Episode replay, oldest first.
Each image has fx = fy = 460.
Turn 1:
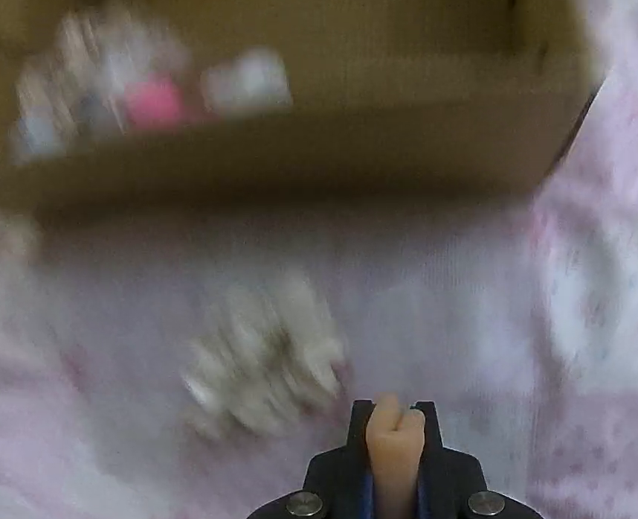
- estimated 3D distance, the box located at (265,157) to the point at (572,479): 0.139 meters
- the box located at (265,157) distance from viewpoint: 0.143 meters
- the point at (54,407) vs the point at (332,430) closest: the point at (332,430)
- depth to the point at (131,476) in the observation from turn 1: 0.165 meters
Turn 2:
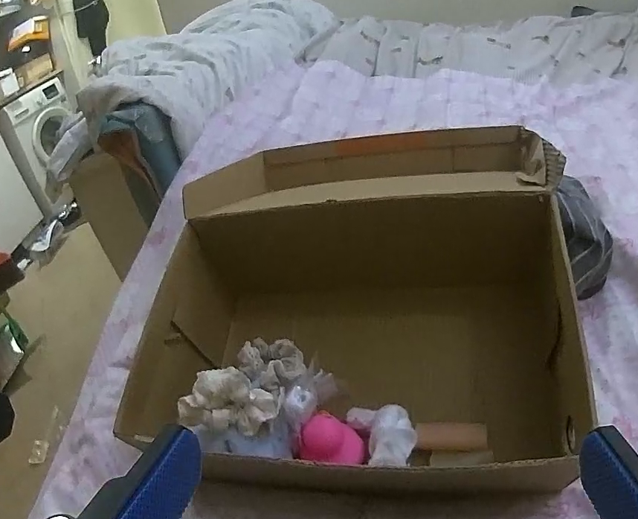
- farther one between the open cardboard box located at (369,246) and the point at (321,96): the point at (321,96)
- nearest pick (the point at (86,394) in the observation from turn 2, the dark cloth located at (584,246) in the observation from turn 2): the dark cloth located at (584,246) in the observation from turn 2
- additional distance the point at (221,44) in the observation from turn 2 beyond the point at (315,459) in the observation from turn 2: 0.586 meters
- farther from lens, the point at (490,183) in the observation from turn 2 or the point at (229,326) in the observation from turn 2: the point at (229,326) in the observation from turn 2
